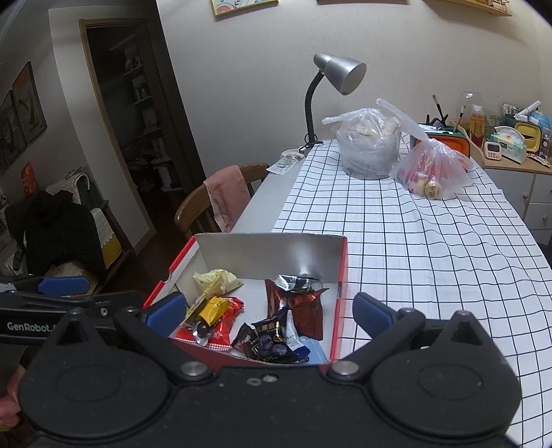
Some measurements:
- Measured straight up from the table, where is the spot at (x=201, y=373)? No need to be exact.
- Its height is 30 cm.
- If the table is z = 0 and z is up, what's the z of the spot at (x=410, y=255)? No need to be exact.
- It's 0 cm up.
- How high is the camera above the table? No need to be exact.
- The camera is at 36 cm.
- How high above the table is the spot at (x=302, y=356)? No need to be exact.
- It's 4 cm up.
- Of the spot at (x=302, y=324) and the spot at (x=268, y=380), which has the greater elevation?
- The spot at (x=268, y=380) is higher.
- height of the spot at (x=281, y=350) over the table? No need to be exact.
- Its height is 7 cm.
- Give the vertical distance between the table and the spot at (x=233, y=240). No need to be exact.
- It's 10 cm up.
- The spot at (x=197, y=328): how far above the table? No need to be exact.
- Its height is 4 cm.
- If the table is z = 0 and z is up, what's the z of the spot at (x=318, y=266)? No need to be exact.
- It's 4 cm up.
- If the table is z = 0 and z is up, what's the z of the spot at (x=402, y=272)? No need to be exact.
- It's 0 cm up.
